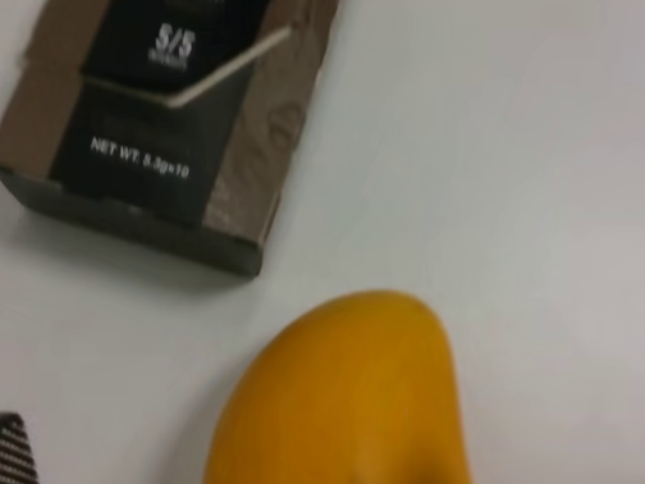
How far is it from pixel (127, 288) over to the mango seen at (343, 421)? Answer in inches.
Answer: 3.5 in
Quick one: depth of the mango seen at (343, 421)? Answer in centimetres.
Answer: 13.9 cm
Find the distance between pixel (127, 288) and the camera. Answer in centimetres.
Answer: 20.5 cm
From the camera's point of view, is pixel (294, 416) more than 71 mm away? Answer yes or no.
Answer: yes
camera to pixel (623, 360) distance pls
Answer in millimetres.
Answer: 216 mm
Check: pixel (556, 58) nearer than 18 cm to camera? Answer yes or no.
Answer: no
